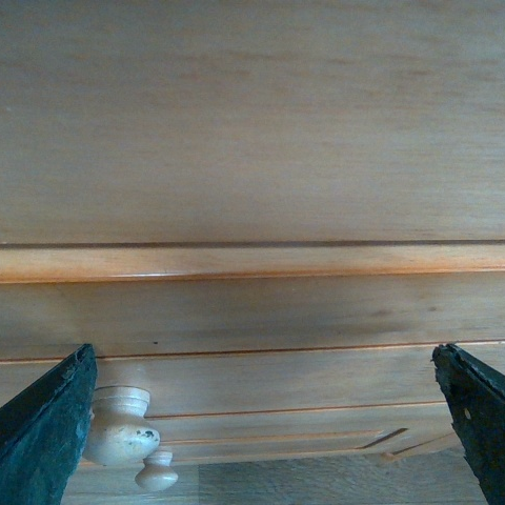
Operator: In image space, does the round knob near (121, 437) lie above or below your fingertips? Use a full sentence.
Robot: The round knob near (121, 437) appears below the fingertips in the frame.
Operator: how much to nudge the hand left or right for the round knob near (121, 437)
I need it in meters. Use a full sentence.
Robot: Relative to the jaws, the side-to-side position of the round knob near (121, 437) is 0.04 m to the left.
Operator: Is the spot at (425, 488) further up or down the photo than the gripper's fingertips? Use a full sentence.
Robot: The spot at (425, 488) is further down in the photo.
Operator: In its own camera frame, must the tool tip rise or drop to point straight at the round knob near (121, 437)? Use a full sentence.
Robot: In the wrist camera frame, the gripper points at the round knob near (121, 437) by going down.
